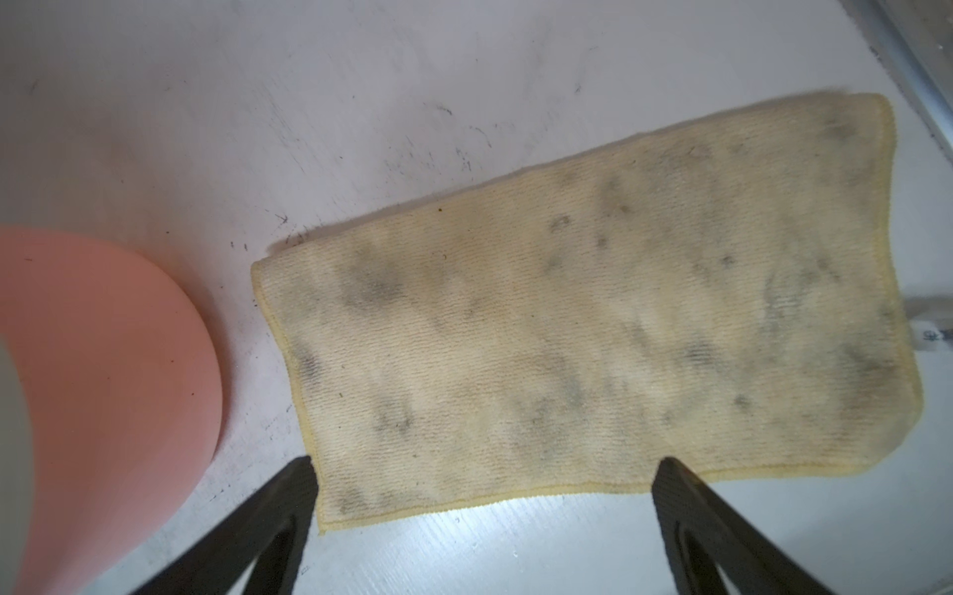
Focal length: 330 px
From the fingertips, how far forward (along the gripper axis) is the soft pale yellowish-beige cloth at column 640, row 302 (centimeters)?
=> 8.3 centimetres
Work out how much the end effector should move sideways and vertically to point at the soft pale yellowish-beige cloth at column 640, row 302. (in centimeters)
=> right by 7.8 centimetres, up by 1.1 centimetres
